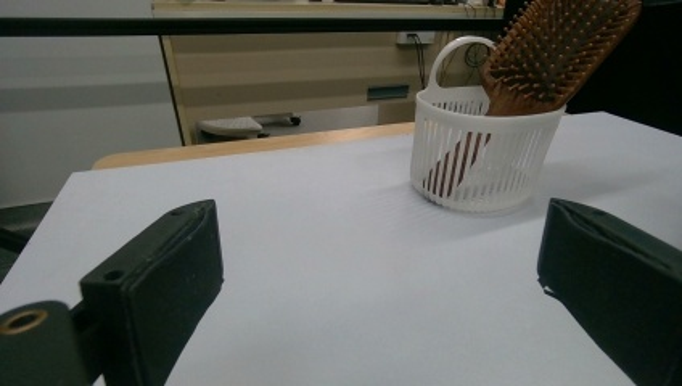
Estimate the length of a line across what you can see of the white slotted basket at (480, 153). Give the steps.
True size ≈ 12.4 cm
Edge pixels: (416, 103), (545, 154)
Size in pixels = √((545 − 416)² + (154 − 103)²) = 139 px
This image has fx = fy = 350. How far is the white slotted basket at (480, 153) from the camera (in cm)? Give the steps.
Distance = focal length × true size ÷ size in pixels = 350 × 12.4 ÷ 139 = 31.2 cm
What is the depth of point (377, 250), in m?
0.276
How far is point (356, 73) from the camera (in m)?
1.509
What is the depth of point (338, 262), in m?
0.263
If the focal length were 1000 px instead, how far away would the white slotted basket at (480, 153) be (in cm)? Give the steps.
Distance = focal length × true size ÷ size in pixels = 1000 × 12.4 ÷ 139 = 89.2 cm
